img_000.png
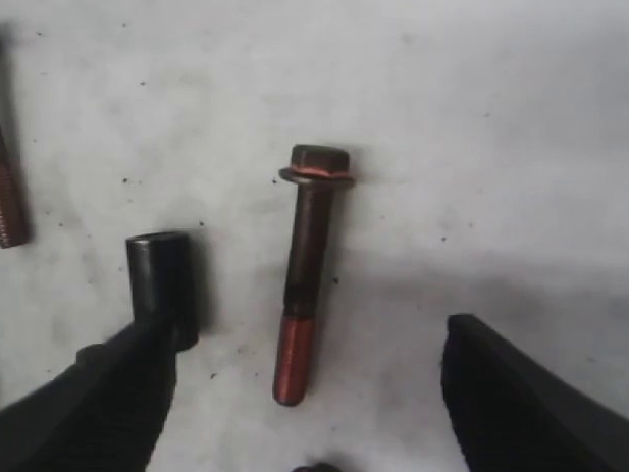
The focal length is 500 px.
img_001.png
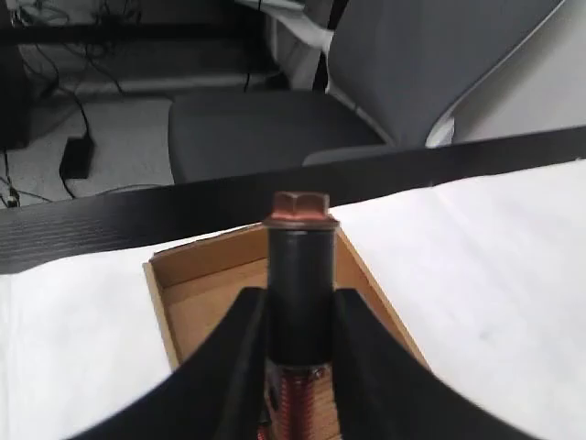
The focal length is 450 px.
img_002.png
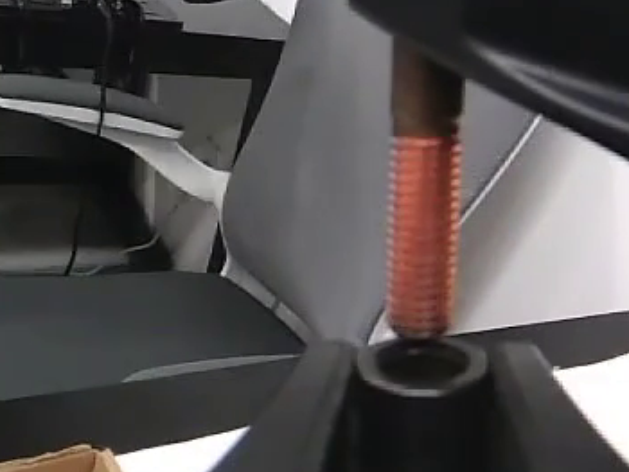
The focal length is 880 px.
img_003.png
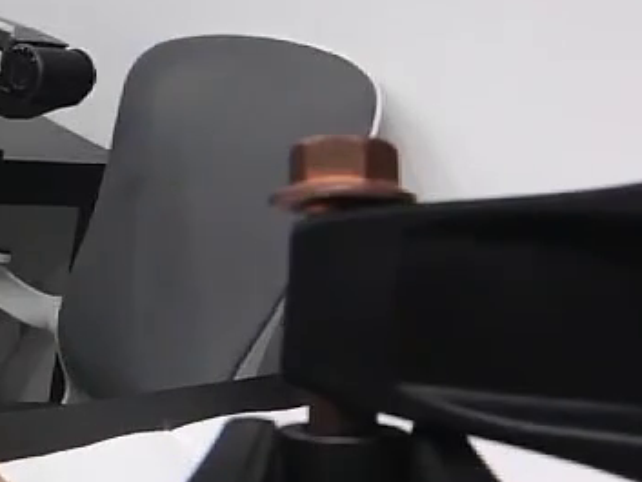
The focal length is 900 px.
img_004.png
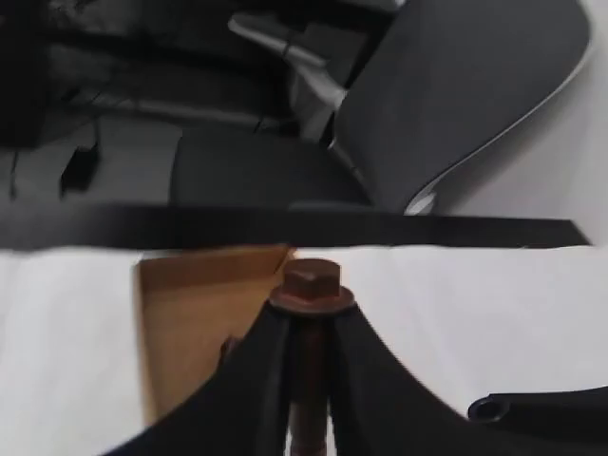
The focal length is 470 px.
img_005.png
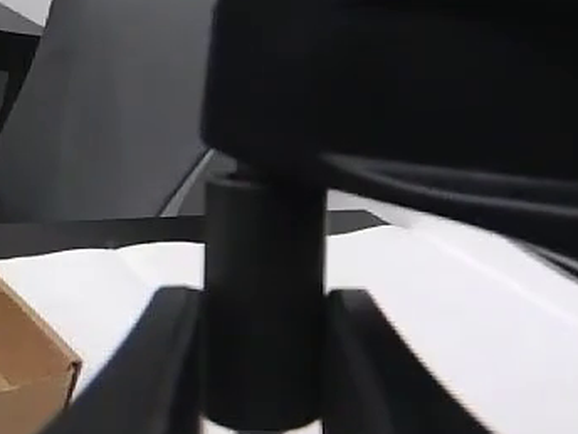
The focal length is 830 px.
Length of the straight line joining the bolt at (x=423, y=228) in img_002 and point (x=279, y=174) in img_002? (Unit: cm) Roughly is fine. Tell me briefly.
I get 105 cm.
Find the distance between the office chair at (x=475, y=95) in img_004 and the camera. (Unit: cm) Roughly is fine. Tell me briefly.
84 cm.
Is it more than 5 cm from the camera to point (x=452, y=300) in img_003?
yes
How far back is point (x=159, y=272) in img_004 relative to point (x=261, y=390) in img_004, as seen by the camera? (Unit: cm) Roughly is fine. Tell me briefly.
36 cm farther.
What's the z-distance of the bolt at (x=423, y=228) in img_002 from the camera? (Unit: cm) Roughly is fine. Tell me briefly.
Somewhere near 11 cm.
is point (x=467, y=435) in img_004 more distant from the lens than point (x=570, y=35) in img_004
no
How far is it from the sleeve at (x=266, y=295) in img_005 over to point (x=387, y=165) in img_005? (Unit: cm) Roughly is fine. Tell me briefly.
About 3 cm.
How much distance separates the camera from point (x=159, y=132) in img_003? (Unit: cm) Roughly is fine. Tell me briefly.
Roughly 115 cm.
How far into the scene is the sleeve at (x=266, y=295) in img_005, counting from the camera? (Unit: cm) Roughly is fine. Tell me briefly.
11 cm from the camera.
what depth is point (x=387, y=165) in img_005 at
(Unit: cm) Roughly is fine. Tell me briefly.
Roughly 10 cm.
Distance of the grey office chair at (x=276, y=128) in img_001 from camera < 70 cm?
no
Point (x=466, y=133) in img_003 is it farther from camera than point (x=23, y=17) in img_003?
no
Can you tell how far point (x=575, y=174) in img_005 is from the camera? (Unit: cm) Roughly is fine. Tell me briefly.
Around 10 cm.
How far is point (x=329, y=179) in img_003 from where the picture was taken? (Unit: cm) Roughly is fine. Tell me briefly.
Roughly 11 cm from the viewpoint.
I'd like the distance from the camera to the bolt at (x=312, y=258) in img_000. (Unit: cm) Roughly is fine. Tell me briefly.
That's 14 cm.
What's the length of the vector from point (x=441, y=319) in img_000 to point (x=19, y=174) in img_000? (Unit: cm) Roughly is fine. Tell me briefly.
Roughly 15 cm in a straight line.
